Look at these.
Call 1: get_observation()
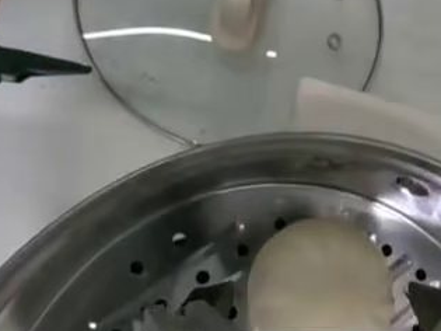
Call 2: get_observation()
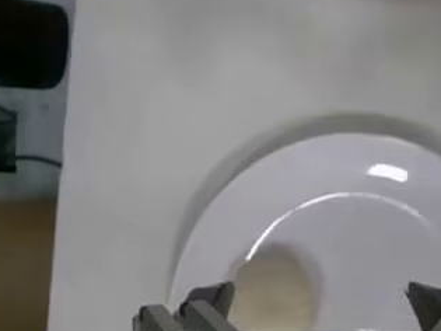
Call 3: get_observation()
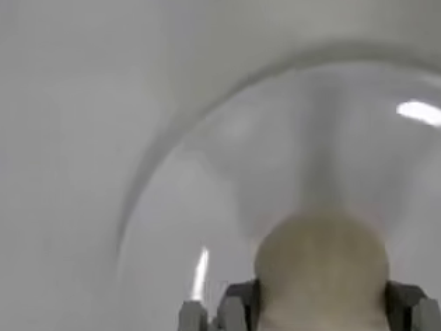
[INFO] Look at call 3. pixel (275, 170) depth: 31 cm
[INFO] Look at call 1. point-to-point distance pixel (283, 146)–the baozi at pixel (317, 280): 6 cm
